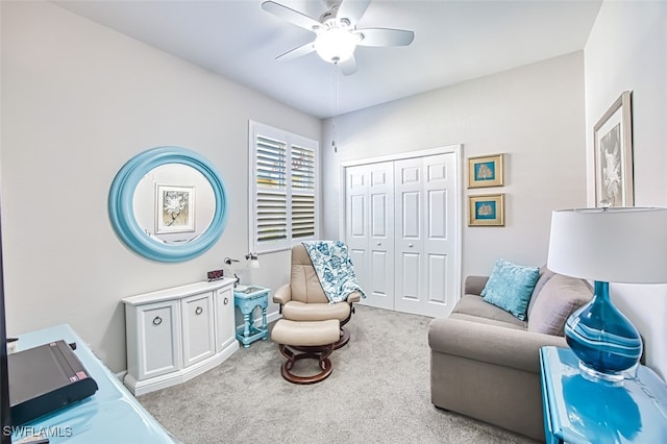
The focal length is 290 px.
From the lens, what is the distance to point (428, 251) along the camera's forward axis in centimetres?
367

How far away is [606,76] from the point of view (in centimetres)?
208

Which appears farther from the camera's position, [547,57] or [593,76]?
[547,57]

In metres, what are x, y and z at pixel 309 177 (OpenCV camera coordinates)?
(-0.37, -0.66, 4.32)

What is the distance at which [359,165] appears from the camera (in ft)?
14.0

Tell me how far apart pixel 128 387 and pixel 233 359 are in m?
0.80

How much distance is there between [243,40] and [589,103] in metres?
3.11

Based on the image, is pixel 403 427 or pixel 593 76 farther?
pixel 593 76

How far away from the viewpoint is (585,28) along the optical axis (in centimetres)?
239

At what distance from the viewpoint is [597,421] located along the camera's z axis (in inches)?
39.8

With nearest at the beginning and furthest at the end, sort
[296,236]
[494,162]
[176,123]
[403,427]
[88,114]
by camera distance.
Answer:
1. [403,427]
2. [88,114]
3. [176,123]
4. [494,162]
5. [296,236]

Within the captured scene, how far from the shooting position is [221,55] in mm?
2703

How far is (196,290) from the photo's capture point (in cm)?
249

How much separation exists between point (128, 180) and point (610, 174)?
3563 mm

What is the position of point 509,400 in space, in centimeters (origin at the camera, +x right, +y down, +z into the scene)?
(103, 105, 170)

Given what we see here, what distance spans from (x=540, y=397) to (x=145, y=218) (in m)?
3.06

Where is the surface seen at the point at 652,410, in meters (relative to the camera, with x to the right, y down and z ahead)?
(1.17, 0.69, 1.05)

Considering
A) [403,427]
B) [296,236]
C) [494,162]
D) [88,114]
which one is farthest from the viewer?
[296,236]

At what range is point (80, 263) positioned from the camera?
83.5 inches

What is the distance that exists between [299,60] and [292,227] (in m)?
2.05

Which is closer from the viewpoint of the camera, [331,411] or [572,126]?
[331,411]

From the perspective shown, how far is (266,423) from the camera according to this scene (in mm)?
1852

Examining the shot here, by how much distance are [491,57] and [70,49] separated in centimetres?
356
